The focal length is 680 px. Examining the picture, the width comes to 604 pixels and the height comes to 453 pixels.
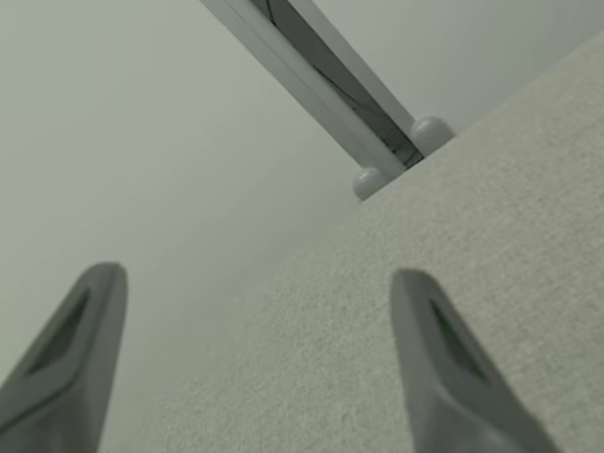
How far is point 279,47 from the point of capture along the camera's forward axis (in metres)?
0.743

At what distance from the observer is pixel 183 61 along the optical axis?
0.738m

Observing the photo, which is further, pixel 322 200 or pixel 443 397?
pixel 322 200

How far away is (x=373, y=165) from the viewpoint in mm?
804

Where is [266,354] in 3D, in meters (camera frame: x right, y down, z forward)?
(-0.020, 0.073, 0.380)

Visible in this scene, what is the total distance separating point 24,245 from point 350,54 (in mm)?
465

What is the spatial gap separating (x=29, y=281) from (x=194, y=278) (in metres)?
0.221

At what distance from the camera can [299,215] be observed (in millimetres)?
821

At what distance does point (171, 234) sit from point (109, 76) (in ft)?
0.653

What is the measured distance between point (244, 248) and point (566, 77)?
20.29 inches

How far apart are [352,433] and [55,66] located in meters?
0.605

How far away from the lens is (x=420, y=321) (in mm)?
95

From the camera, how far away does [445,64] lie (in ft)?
2.441

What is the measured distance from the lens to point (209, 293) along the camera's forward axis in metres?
0.870

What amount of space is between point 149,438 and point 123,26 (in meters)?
0.472

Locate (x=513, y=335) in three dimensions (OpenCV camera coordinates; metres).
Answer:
(0.080, 0.041, 0.256)

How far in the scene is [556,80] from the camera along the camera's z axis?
1.296 feet

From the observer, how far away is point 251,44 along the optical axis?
0.735 meters

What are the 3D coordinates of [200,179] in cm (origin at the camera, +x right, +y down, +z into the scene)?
(-12.0, -5.5, 80.2)

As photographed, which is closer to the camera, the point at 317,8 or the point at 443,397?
the point at 443,397
